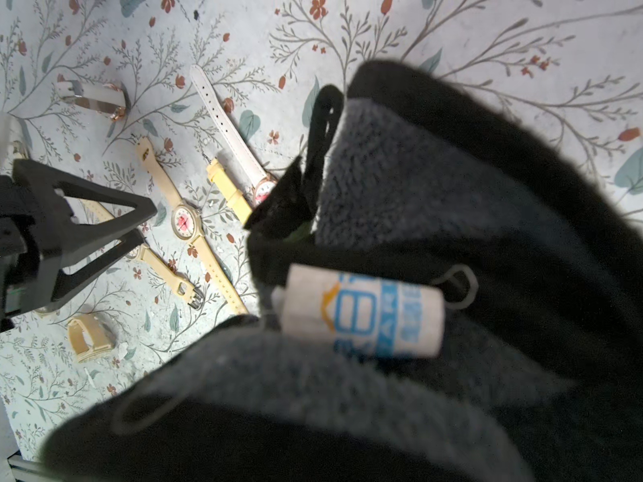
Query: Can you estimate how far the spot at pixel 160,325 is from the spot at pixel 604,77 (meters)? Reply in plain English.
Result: A string stretched from the spot at pixel 604,77 to the spot at pixel 160,325 would measure 0.410 m.
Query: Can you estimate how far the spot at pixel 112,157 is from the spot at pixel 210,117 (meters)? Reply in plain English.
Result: A string stretched from the spot at pixel 210,117 to the spot at pixel 112,157 would measure 0.139 m.
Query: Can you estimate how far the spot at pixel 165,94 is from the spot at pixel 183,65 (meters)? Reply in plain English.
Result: A string stretched from the spot at pixel 183,65 to the spot at pixel 165,94 would measure 0.032 m.
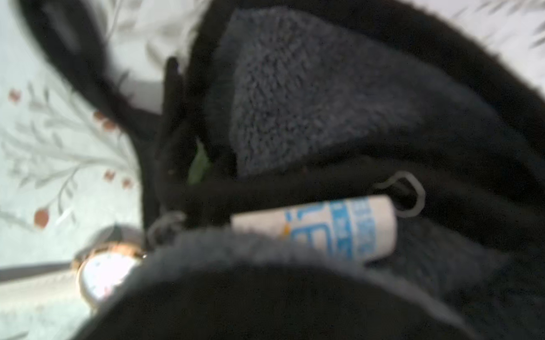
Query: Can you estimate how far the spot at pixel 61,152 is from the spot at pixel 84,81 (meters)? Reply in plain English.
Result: A string stretched from the spot at pixel 84,81 to the spot at pixel 61,152 would measure 0.028 m.
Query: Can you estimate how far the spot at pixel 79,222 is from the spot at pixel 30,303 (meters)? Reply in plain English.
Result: A string stretched from the spot at pixel 30,303 to the spot at pixel 79,222 would measure 0.045 m.
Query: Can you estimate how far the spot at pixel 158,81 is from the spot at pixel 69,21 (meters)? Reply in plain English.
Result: A string stretched from the spot at pixel 69,21 to the spot at pixel 158,81 would measure 0.033 m.
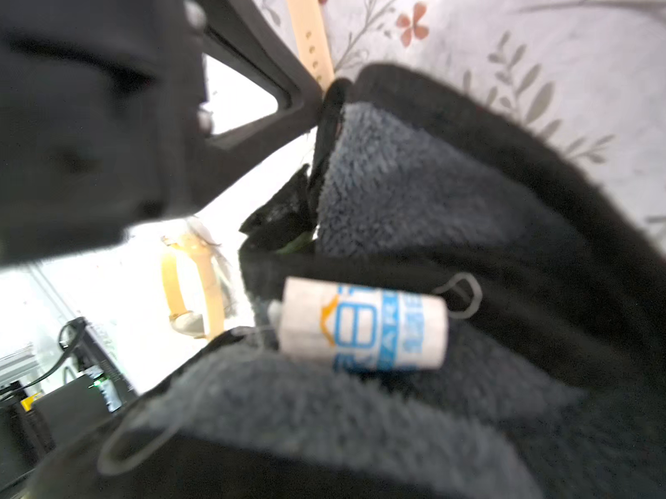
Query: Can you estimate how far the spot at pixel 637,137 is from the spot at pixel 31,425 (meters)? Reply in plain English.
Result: A string stretched from the spot at pixel 31,425 to the spot at pixel 637,137 would measure 0.481 m.
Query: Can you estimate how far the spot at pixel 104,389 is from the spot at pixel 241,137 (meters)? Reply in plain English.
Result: A string stretched from the spot at pixel 241,137 to the spot at pixel 104,389 would measure 0.394 m.
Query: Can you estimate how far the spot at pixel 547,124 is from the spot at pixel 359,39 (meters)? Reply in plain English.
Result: A string stretched from the spot at pixel 359,39 to the spot at pixel 547,124 would measure 0.074 m.
